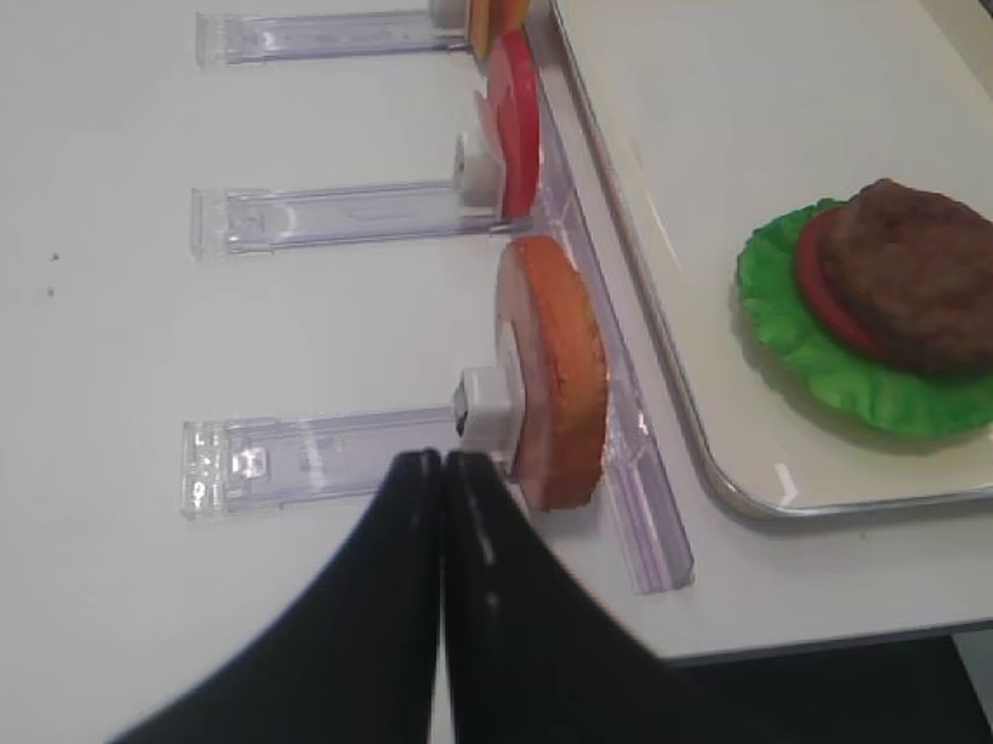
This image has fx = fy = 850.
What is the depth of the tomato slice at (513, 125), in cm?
37.8
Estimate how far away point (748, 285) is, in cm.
36.9
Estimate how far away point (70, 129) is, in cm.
43.9
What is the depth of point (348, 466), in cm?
33.7
